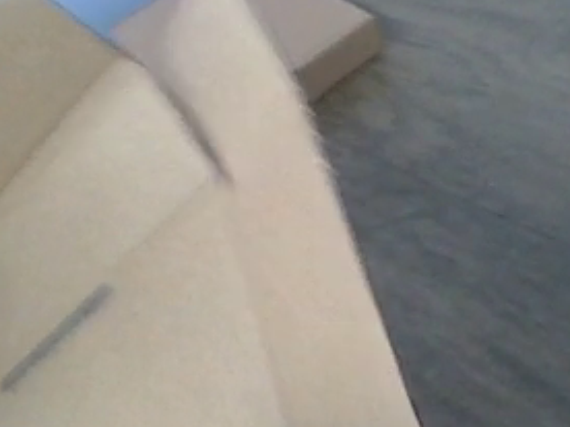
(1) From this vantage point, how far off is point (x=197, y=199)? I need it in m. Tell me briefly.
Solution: Seen from the camera, point (x=197, y=199) lies at a depth of 0.182 m.
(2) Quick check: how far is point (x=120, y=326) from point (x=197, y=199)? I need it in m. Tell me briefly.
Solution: The distance of point (x=120, y=326) from point (x=197, y=199) is about 0.037 m.
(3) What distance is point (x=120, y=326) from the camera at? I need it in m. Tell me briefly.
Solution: The camera is separated from point (x=120, y=326) by 0.191 m.
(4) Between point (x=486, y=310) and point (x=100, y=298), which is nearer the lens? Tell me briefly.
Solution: Between point (x=100, y=298) and point (x=486, y=310), the lens is nearest to point (x=100, y=298).
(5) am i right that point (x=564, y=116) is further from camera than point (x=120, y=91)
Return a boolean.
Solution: true
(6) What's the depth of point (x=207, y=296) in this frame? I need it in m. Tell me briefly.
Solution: In camera coordinates, point (x=207, y=296) has a depth of 0.177 m.
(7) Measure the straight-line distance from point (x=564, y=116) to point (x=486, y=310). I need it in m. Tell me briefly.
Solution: Between point (x=564, y=116) and point (x=486, y=310), the distance is 0.141 m.
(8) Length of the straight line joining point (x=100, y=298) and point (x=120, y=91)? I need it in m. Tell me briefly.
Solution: Measured in 3D, the distance from point (x=100, y=298) to point (x=120, y=91) is 0.050 m.
